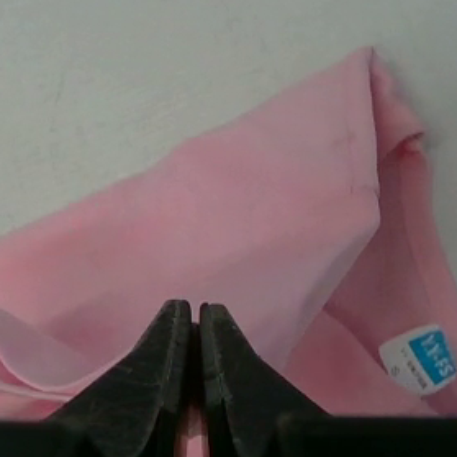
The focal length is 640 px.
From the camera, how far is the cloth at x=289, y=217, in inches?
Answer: 11.3
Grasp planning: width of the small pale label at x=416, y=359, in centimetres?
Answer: 2.6
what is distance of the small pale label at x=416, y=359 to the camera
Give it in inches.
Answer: 10.3
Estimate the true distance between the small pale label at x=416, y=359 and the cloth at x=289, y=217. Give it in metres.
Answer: 0.080
